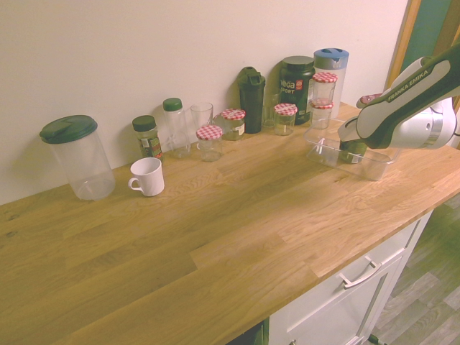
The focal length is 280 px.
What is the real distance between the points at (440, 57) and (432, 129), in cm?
15.5
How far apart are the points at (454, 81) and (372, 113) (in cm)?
15.1
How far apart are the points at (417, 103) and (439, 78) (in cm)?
4.6
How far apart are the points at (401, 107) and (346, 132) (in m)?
0.227
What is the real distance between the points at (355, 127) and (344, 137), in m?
0.044
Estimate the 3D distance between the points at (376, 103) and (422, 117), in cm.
8.4
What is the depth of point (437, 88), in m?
0.421
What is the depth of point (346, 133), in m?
0.714
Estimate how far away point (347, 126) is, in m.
0.699
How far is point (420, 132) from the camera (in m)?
0.527
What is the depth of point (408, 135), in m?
0.529
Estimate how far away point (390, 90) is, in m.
0.620
